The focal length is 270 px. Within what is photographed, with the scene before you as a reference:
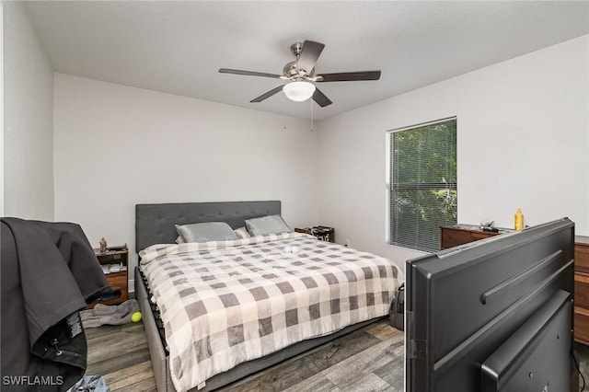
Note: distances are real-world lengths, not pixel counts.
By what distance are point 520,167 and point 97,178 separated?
4.58 metres

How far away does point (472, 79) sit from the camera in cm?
295

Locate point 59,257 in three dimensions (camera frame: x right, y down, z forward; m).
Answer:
(-0.78, 0.20, 0.89)

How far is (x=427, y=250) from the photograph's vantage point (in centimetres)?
350

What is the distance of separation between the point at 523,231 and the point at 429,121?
10.1ft

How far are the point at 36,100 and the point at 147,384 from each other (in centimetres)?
240

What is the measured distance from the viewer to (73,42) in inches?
93.8

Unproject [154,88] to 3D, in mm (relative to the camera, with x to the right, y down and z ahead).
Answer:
(-1802, -1376, 3467)

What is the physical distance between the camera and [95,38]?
2.31 meters

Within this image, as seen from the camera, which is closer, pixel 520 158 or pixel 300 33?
pixel 300 33

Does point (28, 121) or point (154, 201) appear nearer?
point (28, 121)

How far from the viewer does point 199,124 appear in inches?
153

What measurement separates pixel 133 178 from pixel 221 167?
1.16 metres

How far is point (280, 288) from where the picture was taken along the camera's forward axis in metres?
2.00

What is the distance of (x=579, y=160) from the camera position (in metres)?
2.29

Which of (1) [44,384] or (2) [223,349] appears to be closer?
(1) [44,384]

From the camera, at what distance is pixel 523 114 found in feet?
8.53

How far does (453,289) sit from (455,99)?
337 cm

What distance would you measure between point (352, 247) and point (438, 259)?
13.6 feet

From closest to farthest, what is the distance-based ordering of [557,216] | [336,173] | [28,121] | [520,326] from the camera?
[520,326]
[28,121]
[557,216]
[336,173]

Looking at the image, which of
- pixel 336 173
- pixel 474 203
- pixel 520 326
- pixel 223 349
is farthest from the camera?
pixel 336 173

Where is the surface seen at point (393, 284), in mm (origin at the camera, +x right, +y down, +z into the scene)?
(932, 836, 2543)

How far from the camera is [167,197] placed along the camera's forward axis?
365cm
